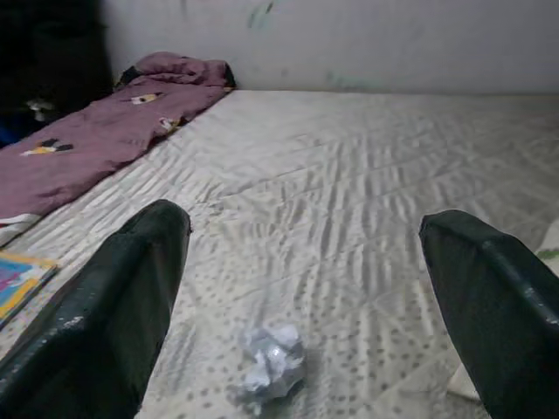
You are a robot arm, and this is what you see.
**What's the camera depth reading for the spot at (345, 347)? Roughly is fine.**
403 millimeters.

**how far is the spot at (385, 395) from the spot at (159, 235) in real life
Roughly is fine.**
355 millimeters.

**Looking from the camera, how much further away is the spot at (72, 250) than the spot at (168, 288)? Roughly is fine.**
505 millimeters.

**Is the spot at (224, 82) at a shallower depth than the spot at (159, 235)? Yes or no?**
No.

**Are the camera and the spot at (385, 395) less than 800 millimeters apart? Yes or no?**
Yes.

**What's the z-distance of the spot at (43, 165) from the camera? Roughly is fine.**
845 millimeters.

